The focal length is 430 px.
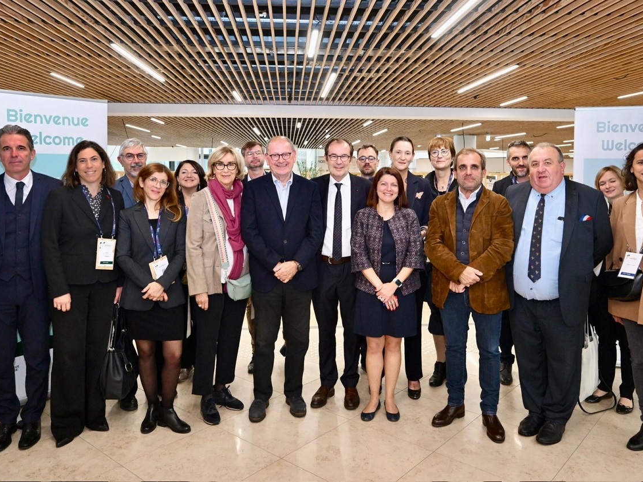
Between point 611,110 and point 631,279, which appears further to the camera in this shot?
point 611,110

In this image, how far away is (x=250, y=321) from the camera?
3.81 m

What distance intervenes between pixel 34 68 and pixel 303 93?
5.68m

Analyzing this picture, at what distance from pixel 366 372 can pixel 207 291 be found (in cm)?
173

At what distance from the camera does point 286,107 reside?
12055 mm

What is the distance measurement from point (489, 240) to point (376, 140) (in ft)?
51.5

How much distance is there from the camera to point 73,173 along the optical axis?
265 centimetres

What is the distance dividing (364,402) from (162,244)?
70.5 inches

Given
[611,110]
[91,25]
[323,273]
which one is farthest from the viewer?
[91,25]

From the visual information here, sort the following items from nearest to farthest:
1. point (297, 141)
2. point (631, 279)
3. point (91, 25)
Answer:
point (631, 279)
point (91, 25)
point (297, 141)

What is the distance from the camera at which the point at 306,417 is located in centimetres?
293

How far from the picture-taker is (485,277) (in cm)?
255

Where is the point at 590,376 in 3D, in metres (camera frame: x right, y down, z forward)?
(1.75, 0.88, 2.80)

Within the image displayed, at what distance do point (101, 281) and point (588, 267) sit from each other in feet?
9.37

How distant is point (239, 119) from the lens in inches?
516

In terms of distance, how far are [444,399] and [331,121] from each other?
11596 mm

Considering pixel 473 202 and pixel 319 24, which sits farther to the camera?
pixel 319 24

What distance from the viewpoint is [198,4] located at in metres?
5.71

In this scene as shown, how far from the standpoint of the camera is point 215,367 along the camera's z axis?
3185 mm

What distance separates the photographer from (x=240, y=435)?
269 cm

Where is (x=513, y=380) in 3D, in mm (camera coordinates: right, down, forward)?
(1593, 1158, 3583)

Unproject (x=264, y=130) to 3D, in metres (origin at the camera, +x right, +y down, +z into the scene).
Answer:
(-2.04, -3.96, 15.56)

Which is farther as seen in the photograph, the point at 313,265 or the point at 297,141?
the point at 297,141
